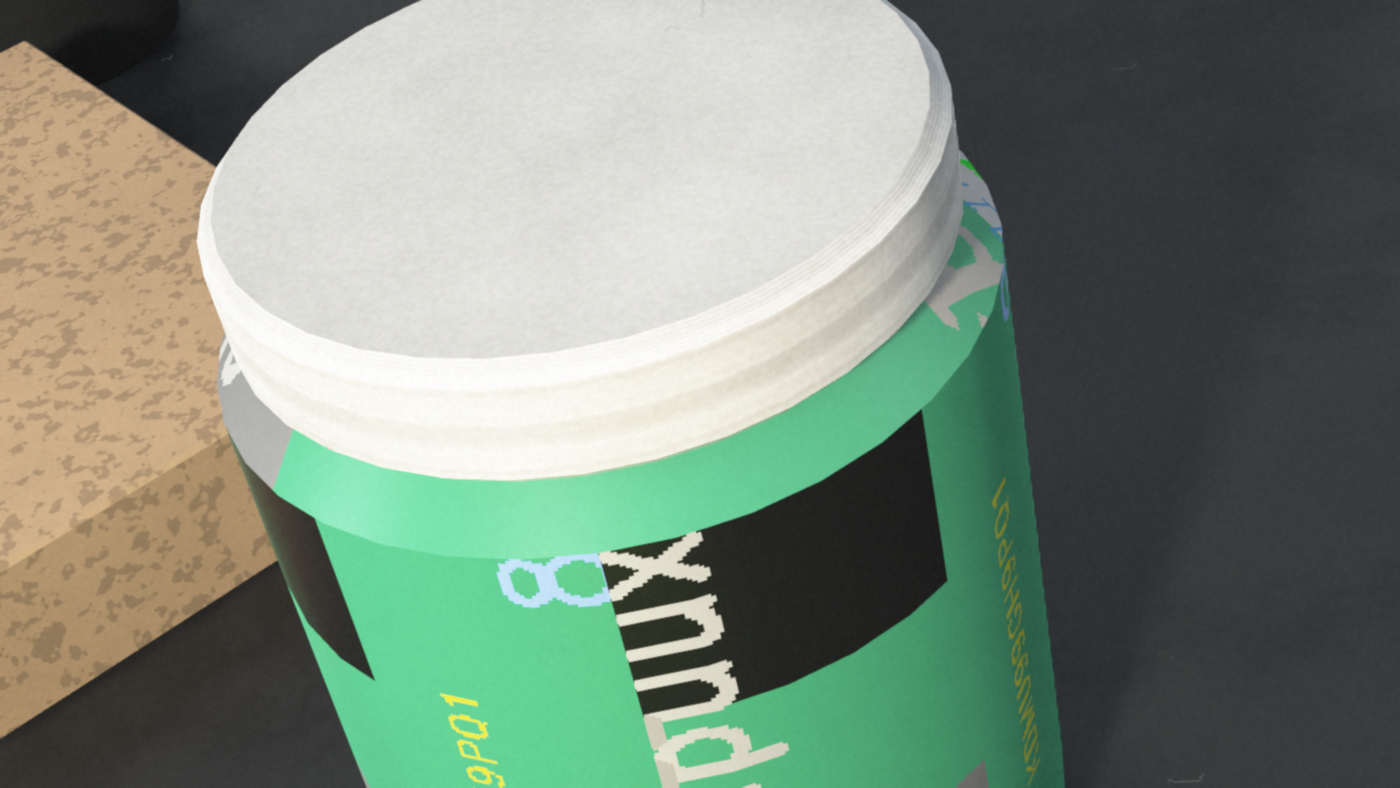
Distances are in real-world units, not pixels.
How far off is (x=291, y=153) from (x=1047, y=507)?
0.142 metres

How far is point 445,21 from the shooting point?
0.265 meters

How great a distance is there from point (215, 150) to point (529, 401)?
0.272 meters

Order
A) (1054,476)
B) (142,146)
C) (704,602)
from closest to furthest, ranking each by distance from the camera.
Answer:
(704,602), (1054,476), (142,146)

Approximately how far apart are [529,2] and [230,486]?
119 millimetres

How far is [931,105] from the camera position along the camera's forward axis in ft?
0.769

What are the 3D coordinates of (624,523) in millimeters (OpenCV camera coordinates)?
(-7, 12, 221)

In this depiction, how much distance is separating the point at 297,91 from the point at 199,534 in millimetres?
115

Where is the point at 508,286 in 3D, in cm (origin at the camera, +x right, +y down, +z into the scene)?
(-1.8, -1.0, 22.3)

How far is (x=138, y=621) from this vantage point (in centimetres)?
35.4

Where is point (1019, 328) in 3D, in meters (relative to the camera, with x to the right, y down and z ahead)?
(0.052, -0.011, 0.380)

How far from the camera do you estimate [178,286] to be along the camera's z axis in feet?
1.255

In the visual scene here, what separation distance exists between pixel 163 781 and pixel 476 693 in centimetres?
11.4

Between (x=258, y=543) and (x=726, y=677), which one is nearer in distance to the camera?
(x=726, y=677)

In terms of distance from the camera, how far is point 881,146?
23.0cm

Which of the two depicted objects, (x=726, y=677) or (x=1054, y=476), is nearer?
(x=726, y=677)

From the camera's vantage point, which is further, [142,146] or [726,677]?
[142,146]

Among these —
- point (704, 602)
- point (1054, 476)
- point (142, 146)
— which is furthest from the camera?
point (142, 146)

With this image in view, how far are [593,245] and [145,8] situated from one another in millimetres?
302

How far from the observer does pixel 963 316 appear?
0.237m

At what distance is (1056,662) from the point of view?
1.057 feet

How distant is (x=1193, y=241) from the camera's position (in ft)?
1.280

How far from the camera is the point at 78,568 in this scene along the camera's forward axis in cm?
34.3
